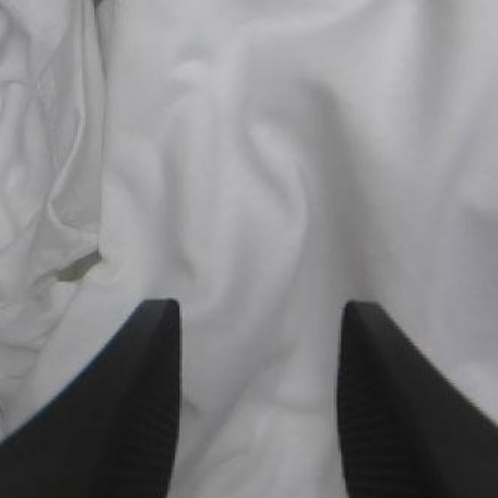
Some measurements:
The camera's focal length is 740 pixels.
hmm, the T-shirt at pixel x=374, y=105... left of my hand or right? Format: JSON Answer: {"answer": "right"}
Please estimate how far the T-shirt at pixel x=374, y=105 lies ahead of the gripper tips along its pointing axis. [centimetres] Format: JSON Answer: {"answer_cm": 9}
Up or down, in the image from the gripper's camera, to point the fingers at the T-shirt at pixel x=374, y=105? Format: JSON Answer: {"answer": "up"}
